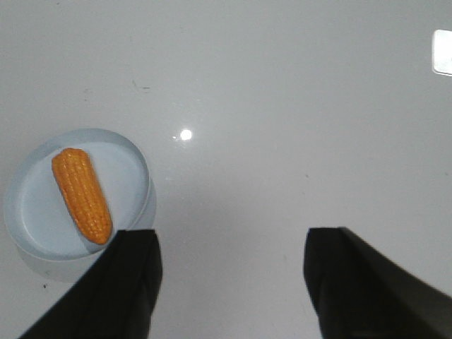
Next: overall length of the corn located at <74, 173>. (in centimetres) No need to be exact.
about 13 centimetres
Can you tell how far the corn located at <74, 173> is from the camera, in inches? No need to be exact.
about 17 inches
